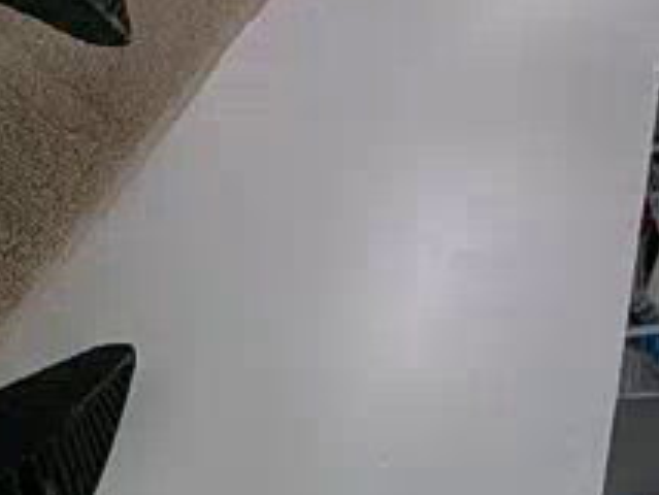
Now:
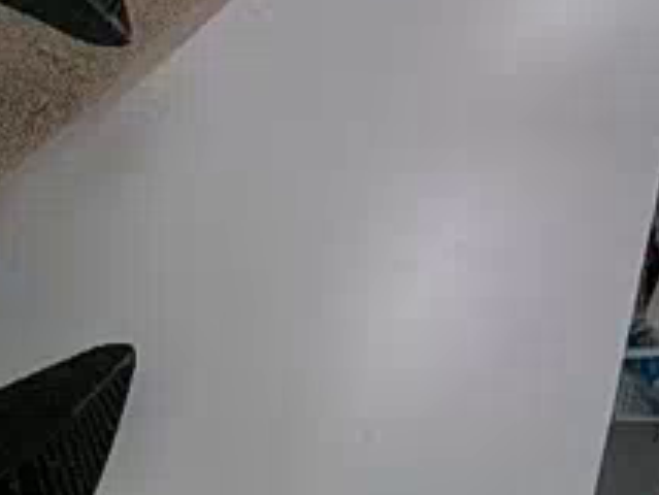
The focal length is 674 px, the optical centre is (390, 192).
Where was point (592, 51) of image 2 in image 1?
[572, 45]
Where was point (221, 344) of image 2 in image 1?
[227, 375]
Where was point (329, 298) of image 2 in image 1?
[329, 318]
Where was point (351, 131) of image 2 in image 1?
[339, 151]
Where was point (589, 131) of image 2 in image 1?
[575, 126]
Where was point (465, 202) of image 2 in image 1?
[457, 210]
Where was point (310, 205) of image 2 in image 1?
[305, 229]
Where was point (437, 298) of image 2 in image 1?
[436, 307]
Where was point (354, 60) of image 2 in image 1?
[337, 80]
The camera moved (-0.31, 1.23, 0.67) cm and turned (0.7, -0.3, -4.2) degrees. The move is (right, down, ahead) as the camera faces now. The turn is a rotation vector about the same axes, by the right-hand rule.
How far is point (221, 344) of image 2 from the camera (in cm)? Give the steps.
Match in image 1: (227, 375)
Lens distortion: small
Corrected for the turn = (227, 375) rotated by (-0.7, 0.3, 4.2) degrees = (217, 371)
Shift in y = 371 − 344 = 27 px
Pixels from centre = 371 − 192 = 179 px
Depth = (focal length × move down − pixels from centre × move ahead) ÷ shift = (674 × 1.23 − 179 × 0.67) ÷ 27 = (829.02 − 119.93) ÷ 27 = 709.09 ÷ 27 = 26.3 cm
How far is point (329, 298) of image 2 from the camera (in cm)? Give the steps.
Match in image 1: (329, 318)
Lens distortion: small
Corrected for the turn = (329, 318) rotated by (-0.7, 0.3, 4.2) degrees = (323, 322)
Shift in y = 322 − 298 = 24 px
Pixels from centre = 322 − 192 = 130 px
Depth = (focal length × move down − pixels from centre × move ahead) ÷ shift = (674 × 1.23 − 130 × 0.67) ÷ 24 = (829.02 − 87.1) ÷ 24 = 741.92 ÷ 24 = 30.9 cm
